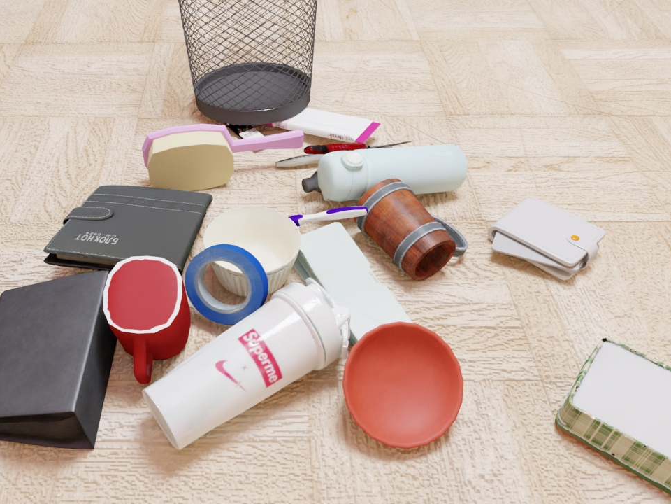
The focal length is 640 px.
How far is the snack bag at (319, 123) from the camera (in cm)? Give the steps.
Edge pixels: (272, 123), (366, 140)
True size across the line of sight ≈ 14.8 cm
Size in the image = sqrt((366 - 272)^2 + (140 - 123)^2) = 96 px
Depth = focal length * true size / size in the image = 640 * 14.8 / 96 = 98.7 cm
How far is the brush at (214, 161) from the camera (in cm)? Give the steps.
Edge pixels: (142, 146), (301, 146)
True size across the line of sight ≈ 22.2 cm
Size in the image = 301 - 142 = 159 px
Depth = focal length * true size / size in the image = 640 * 22.2 / 159 = 89.4 cm
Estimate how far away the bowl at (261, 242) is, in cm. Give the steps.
Edge pixels: (203, 245), (300, 245)
True size across the line of sight ≈ 11.8 cm
Size in the image = 300 - 203 = 97 px
Depth = focal length * true size / size in the image = 640 * 11.8 / 97 = 77.9 cm
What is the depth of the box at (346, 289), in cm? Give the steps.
Edge pixels: (309, 231), (377, 326)
True size across the line of sight ≈ 13.6 cm
Size in the image = sqrt((377 - 309)^2 + (326 - 231)^2) = 117 px
Depth = focal length * true size / size in the image = 640 * 13.6 / 117 = 74.4 cm
